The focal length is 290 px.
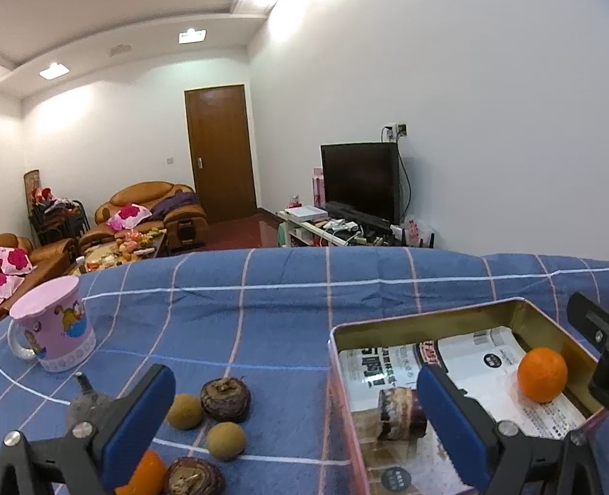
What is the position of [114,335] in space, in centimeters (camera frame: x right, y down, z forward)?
(-22.9, 10.0, 28.8)

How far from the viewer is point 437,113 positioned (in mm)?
1245

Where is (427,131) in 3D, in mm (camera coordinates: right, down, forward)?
(631, -612, 1339)

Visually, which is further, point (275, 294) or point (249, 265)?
point (249, 265)

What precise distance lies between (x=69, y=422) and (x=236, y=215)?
4.370 metres

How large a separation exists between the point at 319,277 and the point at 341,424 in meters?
0.155

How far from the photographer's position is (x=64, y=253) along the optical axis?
2371 mm

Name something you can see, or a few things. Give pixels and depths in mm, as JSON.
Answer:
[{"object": "blue checked cloth", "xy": [284, 311], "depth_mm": 284}]

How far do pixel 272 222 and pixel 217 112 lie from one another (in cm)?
185.0

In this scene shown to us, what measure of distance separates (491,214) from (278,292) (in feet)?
3.867

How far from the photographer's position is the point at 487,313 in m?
0.230

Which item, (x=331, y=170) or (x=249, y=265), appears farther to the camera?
(x=331, y=170)

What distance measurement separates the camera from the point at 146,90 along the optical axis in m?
3.320

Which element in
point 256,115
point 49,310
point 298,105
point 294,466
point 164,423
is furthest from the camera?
point 256,115

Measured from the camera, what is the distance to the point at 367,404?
0.190m

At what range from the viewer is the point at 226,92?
3825 millimetres

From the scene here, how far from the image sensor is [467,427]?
0.062 metres

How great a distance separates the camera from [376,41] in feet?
4.766
